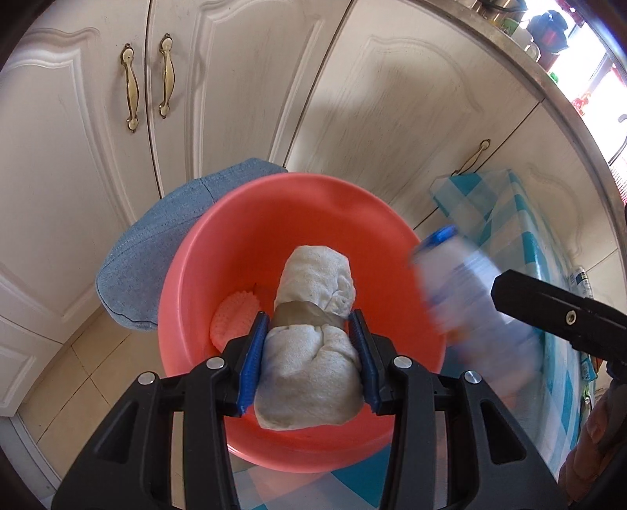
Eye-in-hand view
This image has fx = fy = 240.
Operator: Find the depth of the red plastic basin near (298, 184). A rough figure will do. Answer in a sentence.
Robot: The red plastic basin near (298, 184) sits 0.19 m from the camera.
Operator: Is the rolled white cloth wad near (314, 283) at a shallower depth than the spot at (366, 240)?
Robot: Yes.
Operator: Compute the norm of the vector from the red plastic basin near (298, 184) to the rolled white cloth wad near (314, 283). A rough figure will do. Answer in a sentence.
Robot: The red plastic basin near (298, 184) and the rolled white cloth wad near (314, 283) are 0.10 m apart.
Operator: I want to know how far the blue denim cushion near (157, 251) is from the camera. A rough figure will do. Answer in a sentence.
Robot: Looking through the camera, the blue denim cushion near (157, 251) is about 0.17 m away.
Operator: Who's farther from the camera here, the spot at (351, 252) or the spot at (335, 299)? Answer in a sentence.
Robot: Between the spot at (351, 252) and the spot at (335, 299), the one lying at greater depth is the spot at (351, 252).
